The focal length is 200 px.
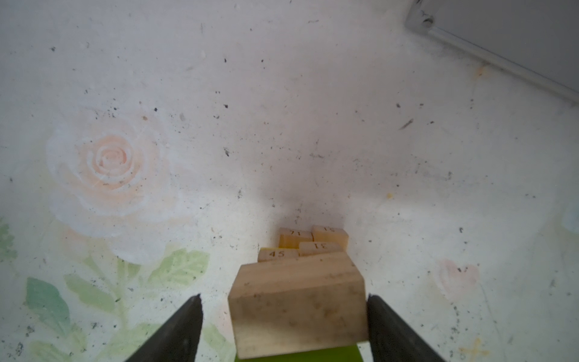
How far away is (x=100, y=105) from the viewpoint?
0.483 feet

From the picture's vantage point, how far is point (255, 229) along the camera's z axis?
159 millimetres

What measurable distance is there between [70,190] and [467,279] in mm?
320

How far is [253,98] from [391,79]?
0.326ft

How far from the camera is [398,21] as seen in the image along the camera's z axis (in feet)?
0.457

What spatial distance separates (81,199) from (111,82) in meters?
0.086

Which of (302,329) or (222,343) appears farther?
(222,343)

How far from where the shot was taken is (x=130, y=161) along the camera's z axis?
0.152 metres

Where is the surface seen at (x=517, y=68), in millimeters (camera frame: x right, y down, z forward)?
(154, -76, 134)

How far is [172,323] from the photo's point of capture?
0.075 meters

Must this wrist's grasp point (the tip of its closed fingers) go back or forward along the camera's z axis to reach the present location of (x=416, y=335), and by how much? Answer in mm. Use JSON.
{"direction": "back", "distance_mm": 26}

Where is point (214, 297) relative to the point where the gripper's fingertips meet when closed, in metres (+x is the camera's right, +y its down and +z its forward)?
(-0.056, 0.031, 0.072)

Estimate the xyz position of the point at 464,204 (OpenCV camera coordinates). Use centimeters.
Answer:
(13.9, 1.0, 15.6)

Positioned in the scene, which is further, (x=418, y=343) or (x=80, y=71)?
(x=80, y=71)

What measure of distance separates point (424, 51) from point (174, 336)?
0.677 ft

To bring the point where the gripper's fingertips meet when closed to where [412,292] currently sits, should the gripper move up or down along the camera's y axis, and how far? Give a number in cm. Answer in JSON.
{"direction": "down", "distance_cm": 2.6}

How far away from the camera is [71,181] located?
0.507 ft

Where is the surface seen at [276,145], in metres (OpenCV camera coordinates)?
(-0.006, -0.032, 0.150)

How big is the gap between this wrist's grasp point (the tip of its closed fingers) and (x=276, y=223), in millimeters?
70

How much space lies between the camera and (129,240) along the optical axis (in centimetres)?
16.0

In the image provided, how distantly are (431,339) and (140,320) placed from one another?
0.246m

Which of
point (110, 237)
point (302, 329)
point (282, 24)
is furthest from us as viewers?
point (110, 237)

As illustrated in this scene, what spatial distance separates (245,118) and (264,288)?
0.109 m

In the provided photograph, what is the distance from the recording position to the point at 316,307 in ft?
0.286

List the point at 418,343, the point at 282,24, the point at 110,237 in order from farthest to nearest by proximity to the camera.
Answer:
the point at 110,237
the point at 282,24
the point at 418,343

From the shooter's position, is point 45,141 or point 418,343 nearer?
point 418,343

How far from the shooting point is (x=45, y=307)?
0.552 feet
